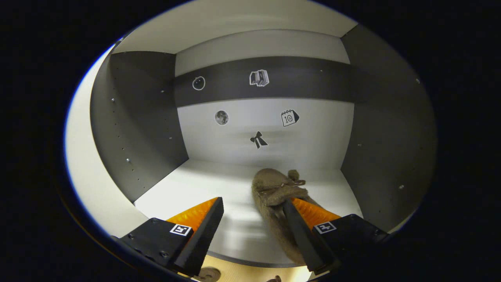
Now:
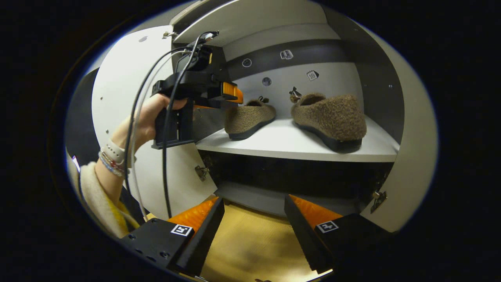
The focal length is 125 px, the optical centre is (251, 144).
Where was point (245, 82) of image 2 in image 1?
[192, 113]
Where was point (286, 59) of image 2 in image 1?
[256, 86]
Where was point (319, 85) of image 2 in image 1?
[294, 135]
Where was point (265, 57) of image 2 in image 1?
[226, 79]
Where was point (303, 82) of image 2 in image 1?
[272, 127]
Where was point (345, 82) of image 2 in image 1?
[332, 132]
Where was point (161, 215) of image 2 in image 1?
out of view
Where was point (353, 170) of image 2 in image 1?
hidden
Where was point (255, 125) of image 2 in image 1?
hidden
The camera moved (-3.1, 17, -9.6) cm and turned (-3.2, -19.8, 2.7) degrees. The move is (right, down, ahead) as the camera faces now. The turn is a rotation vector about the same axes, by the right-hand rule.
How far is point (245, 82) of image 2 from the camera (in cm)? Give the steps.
Same point in image 1: (192, 113)
Lens distortion: too large to triangulate
Depth ≈ 45.6 cm
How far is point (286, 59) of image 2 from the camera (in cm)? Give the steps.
Same point in image 1: (256, 86)
Lens distortion: too large to triangulate
Depth ≈ 33.1 cm
